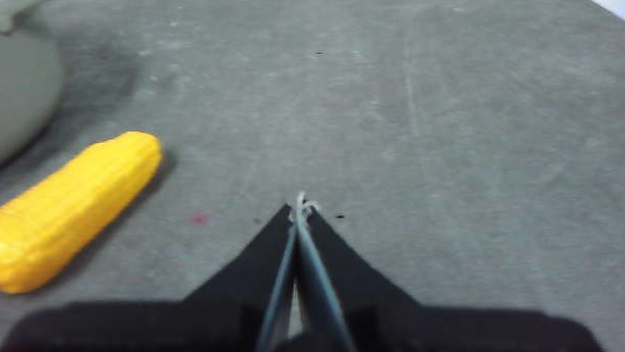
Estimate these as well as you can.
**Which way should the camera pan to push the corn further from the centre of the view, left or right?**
right

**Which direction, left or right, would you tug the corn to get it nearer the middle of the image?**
right

